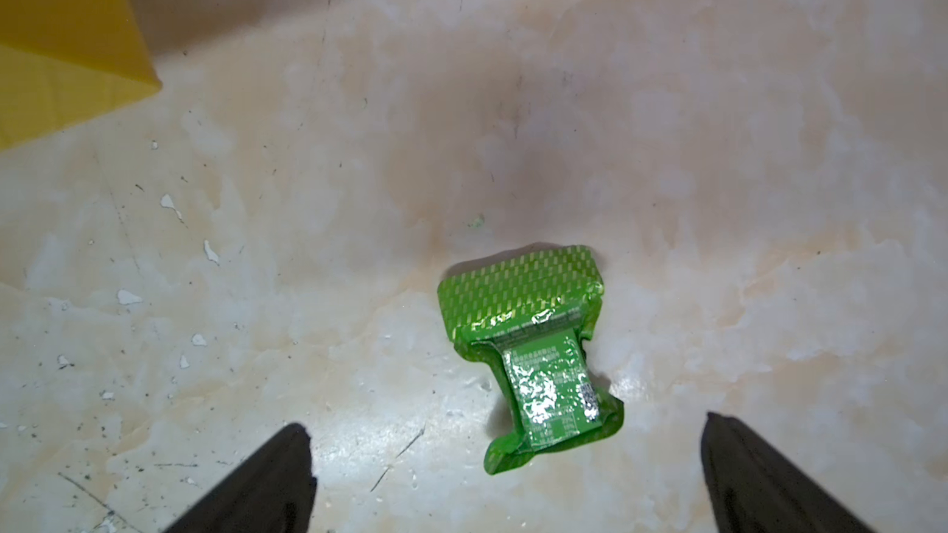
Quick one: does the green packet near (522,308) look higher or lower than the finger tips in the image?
higher
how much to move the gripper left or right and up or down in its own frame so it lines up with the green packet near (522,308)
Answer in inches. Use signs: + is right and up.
0.1, -1.0
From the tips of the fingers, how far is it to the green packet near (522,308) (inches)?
3.2
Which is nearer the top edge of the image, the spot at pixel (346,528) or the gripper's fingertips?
the gripper's fingertips
